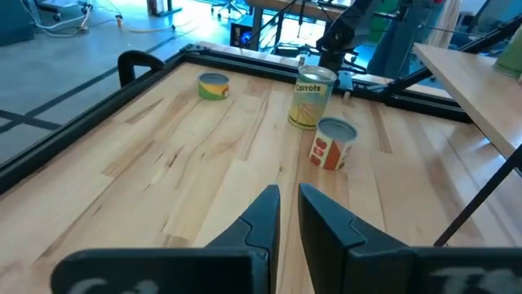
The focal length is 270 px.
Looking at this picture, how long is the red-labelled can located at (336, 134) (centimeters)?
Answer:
8.1 cm
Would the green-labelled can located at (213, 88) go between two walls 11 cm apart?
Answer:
yes
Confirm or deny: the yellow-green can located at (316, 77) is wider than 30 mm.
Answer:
yes
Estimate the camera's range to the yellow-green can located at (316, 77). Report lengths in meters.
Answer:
0.445 m
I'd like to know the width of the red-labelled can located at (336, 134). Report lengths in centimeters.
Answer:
5.5 cm
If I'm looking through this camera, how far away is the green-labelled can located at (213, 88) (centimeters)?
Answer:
52.1 cm
